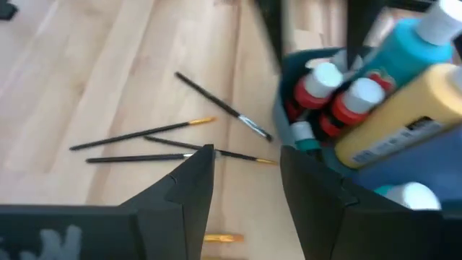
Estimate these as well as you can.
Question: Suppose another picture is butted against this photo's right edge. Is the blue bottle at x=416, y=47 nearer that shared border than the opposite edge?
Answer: Yes.

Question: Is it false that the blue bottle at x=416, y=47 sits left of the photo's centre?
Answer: Yes.

